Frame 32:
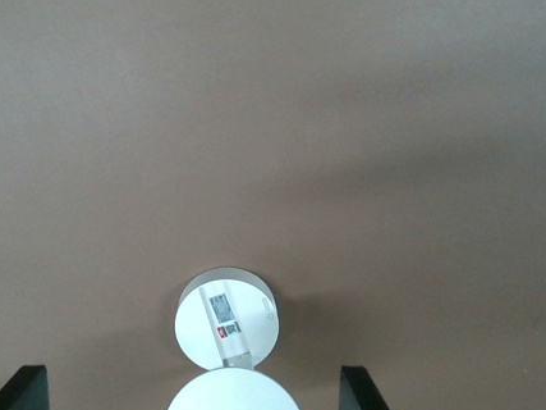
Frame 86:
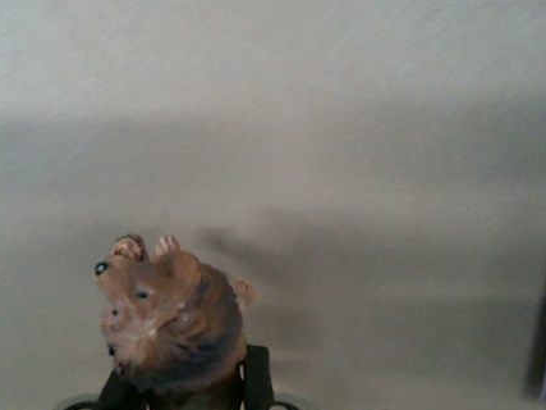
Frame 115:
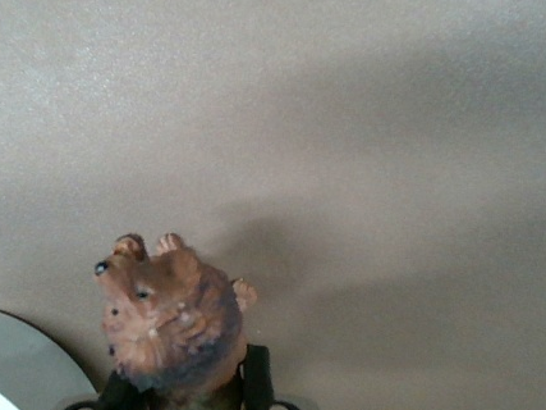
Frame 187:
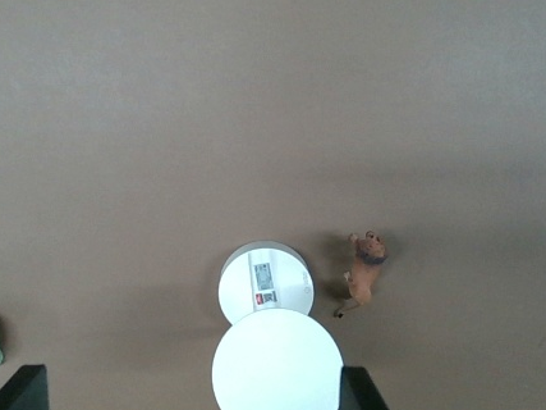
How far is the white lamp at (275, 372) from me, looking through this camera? Around 44 cm.
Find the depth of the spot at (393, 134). Around 62 cm.
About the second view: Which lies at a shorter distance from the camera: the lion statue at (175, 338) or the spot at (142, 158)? The lion statue at (175, 338).
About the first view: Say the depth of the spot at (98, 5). Around 50 cm.
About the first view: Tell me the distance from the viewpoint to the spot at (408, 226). Around 58 cm.
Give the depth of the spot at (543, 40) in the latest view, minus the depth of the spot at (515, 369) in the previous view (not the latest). 43 cm.
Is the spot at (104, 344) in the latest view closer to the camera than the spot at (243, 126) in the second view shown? No.
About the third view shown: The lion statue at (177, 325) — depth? Around 11 cm.
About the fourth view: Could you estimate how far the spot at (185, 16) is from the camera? Around 58 cm.
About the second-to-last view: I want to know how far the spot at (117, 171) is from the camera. Around 17 cm.
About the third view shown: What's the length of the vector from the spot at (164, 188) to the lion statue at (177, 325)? Around 7 cm.
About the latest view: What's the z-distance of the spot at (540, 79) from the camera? Around 62 cm.
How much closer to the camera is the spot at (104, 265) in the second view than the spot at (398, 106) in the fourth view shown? 50 cm.
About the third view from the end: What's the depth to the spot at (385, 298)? Around 20 cm.
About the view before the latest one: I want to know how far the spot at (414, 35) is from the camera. Around 16 cm.
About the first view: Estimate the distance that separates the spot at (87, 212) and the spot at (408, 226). Around 37 cm.
